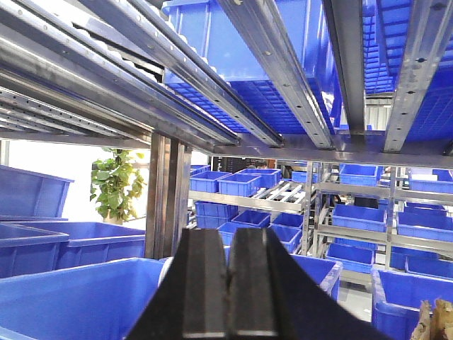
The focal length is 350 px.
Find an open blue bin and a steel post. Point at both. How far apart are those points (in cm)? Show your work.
Open blue bin: at (78, 297), depth ≈ 59.1 cm
Steel post: at (166, 191), depth ≈ 102.2 cm
Offset in the image plane ≈ 15.5 cm
Depth offset = 102.2 - 59.1 = 43.1 cm
Total distance = sqrt(offset in the image plane^2 + depth offset^2) = sqrt(15.5^2 + 43.1^2) = 45.8 cm
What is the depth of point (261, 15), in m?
0.347
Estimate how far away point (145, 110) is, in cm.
77.7
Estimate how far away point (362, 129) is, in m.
0.911
